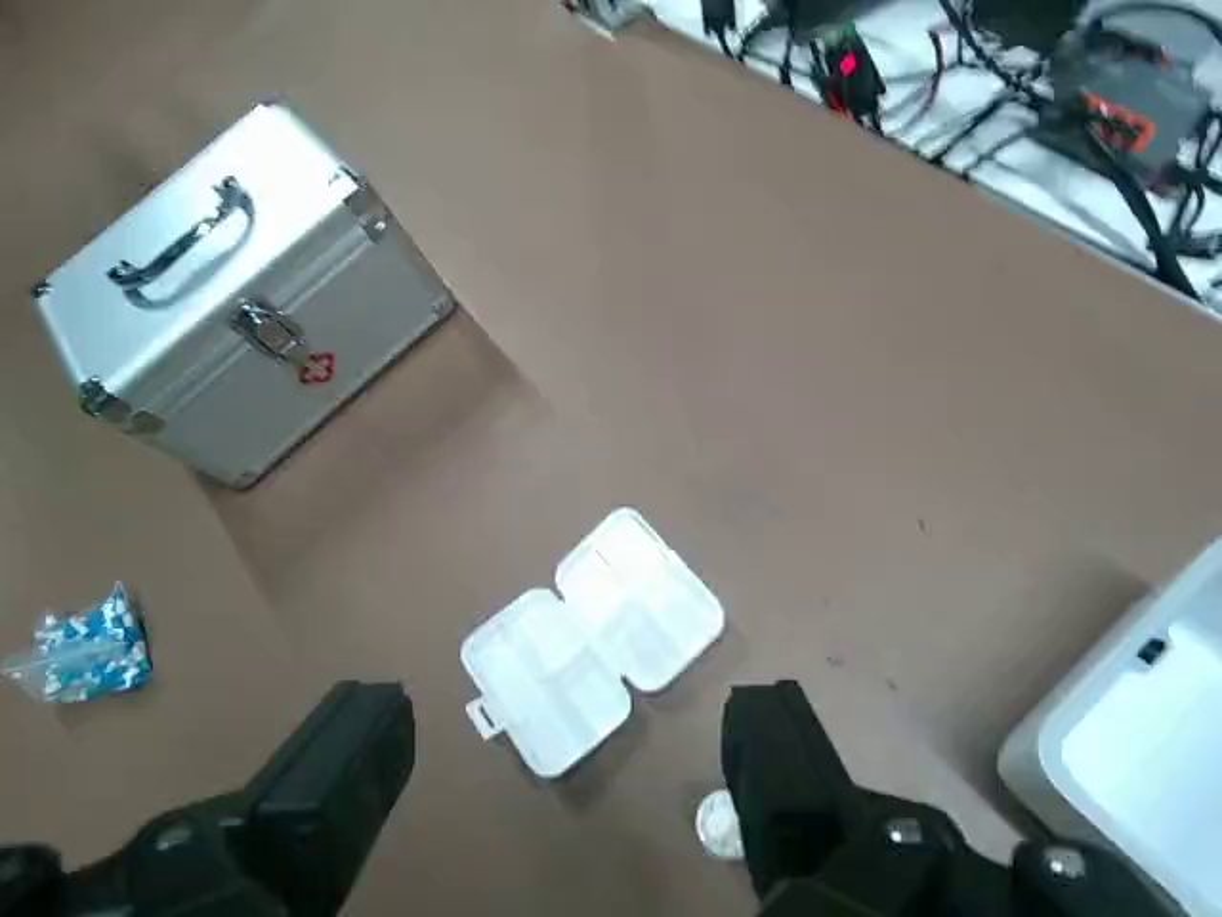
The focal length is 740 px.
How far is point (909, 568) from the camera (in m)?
0.46
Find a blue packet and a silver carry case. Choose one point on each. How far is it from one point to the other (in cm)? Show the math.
Blue packet: pixel (77, 648), depth ≈ 56.2 cm
Silver carry case: pixel (239, 291), depth ≈ 50.3 cm
Difference in the image plane ≈ 30.3 cm
Depth difference = 56.2 - 50.3 = 5.9 cm
Distance = √(difference in the image plane² + depth difference²) = √(30.3² + 5.9²) = 30.9 cm
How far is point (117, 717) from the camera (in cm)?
57.0
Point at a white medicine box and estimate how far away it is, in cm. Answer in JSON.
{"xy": [594, 640], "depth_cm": 48.0}
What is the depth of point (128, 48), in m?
1.00
